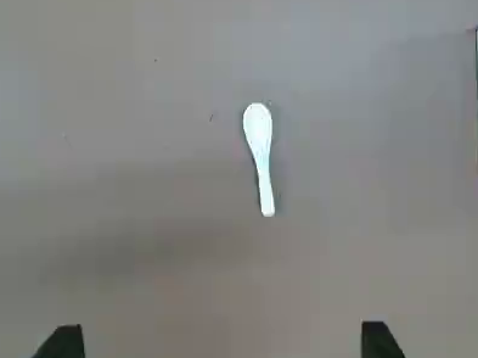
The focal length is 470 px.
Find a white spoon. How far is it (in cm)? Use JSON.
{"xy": [258, 122], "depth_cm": 59.8}
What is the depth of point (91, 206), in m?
0.62
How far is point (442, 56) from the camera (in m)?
0.60
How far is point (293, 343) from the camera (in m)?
0.65
